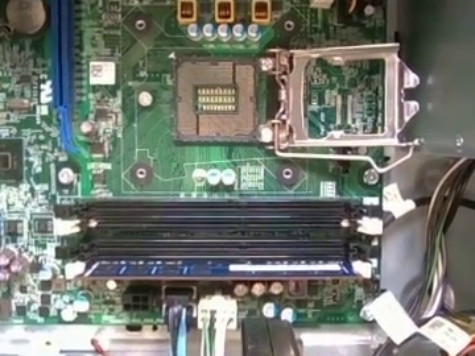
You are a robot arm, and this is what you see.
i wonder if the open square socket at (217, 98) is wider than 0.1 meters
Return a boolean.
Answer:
False
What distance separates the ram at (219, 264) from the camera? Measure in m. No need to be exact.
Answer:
Close to 0.26 meters.
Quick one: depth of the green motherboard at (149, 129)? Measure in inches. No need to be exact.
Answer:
About 11 inches.
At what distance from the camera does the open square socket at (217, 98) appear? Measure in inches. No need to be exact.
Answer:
The camera is 11 inches from the open square socket at (217, 98).
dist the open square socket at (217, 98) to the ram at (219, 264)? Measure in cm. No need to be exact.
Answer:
8 centimeters
